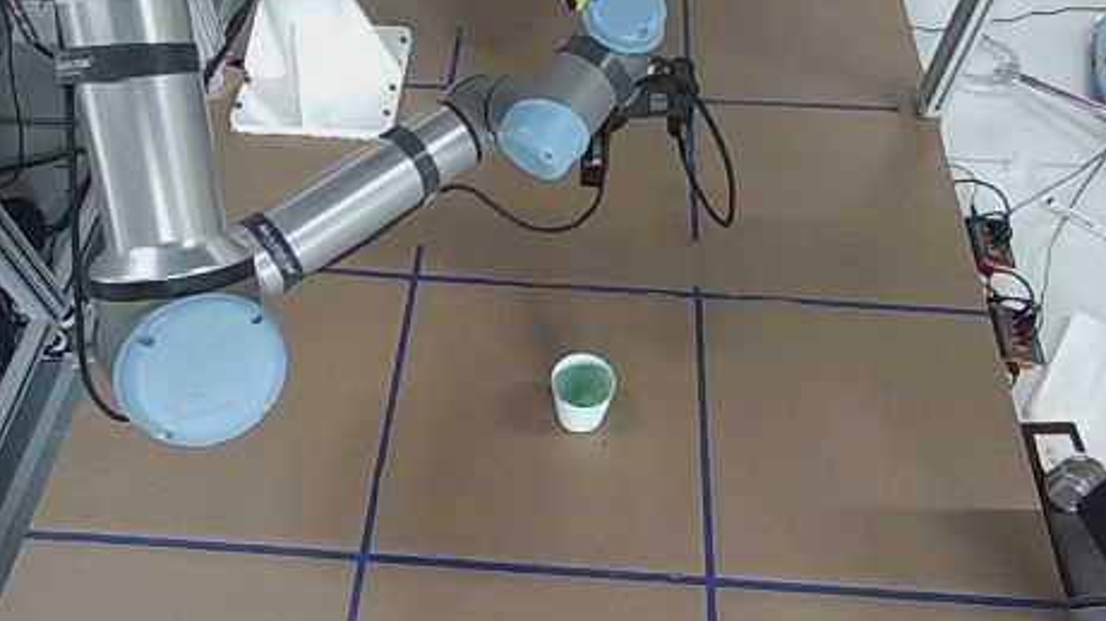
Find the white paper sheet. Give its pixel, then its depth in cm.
(1078, 382), 126.2 cm
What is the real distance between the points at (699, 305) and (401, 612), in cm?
56.6
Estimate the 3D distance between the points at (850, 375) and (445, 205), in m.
0.626
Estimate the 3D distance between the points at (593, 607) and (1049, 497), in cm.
57.7
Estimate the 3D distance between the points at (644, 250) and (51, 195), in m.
1.759
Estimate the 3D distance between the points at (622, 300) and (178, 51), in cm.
74.6
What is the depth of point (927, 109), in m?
1.413
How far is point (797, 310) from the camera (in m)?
1.225
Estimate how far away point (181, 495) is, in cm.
106.6
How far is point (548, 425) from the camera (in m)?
1.118
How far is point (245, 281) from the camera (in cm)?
64.0
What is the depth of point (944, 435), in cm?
111.4
